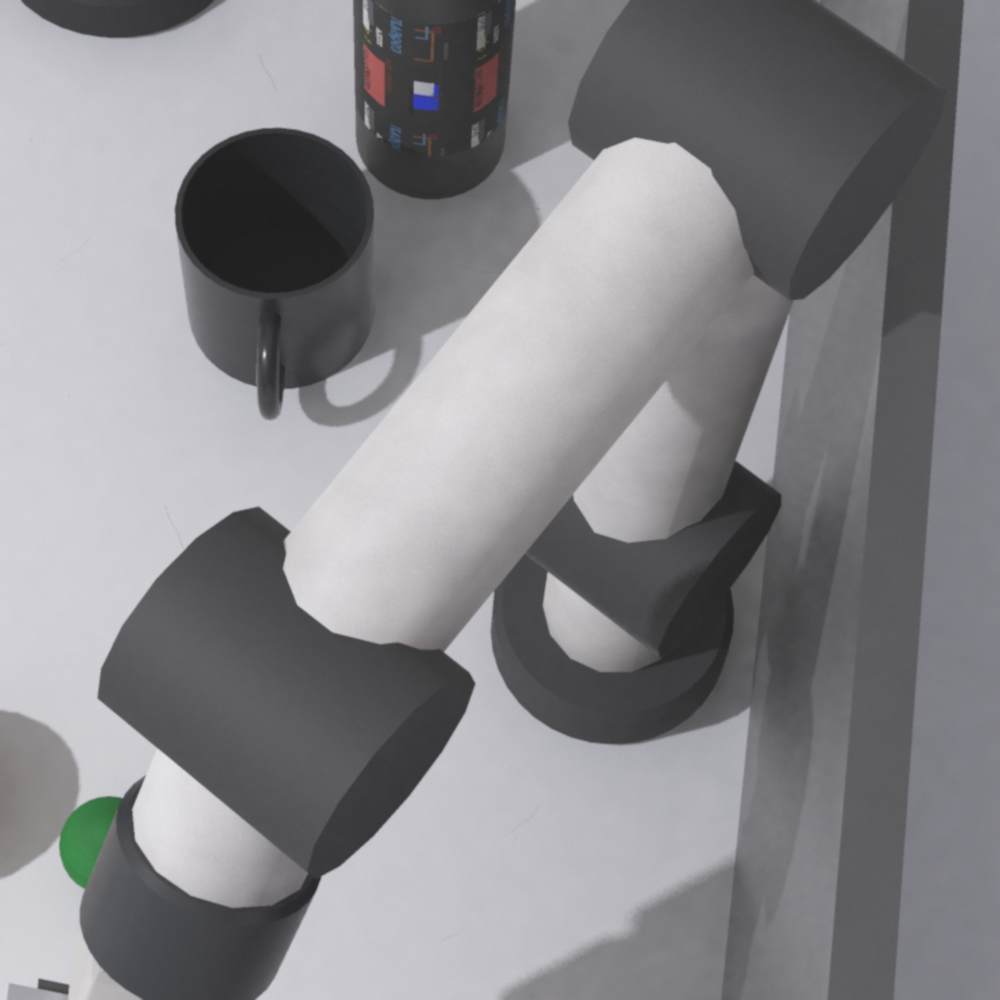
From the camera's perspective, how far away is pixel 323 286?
1175 mm

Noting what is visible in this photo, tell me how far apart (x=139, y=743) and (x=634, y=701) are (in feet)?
0.738

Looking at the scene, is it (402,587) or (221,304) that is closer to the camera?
(402,587)

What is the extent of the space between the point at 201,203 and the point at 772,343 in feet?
1.274

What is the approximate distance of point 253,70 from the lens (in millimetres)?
1329

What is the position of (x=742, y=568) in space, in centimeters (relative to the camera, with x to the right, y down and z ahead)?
(10.3, 2.9, 110.3)

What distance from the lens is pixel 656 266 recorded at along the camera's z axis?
81.8 cm

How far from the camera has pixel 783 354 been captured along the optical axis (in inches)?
50.08

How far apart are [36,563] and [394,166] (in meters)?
0.264

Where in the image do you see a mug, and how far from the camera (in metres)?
[277,242], 1.282 metres

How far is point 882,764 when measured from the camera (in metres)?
0.819

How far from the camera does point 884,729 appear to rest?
0.824 m

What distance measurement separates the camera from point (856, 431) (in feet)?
3.015

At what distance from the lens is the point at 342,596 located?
0.818 m

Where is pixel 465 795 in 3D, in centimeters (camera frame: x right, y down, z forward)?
(-1.6, 13.3, 117.1)

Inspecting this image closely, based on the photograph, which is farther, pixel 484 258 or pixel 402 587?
pixel 484 258

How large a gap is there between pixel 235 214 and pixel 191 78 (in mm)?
103

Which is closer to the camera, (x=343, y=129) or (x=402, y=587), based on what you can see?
(x=402, y=587)
